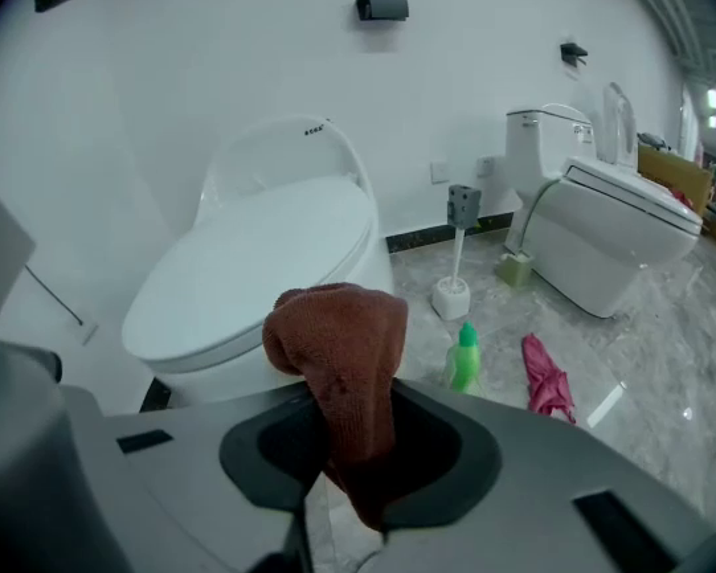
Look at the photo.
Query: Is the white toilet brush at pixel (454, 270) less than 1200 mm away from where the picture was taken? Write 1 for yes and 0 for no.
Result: 1
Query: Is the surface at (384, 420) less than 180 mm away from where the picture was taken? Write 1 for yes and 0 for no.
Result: 1
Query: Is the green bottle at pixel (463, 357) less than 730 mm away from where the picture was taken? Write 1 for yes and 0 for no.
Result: 1
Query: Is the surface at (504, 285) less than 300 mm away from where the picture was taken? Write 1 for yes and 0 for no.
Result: 0
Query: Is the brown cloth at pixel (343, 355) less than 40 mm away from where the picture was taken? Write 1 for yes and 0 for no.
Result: 0
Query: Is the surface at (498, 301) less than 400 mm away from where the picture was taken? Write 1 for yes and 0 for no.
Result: 0
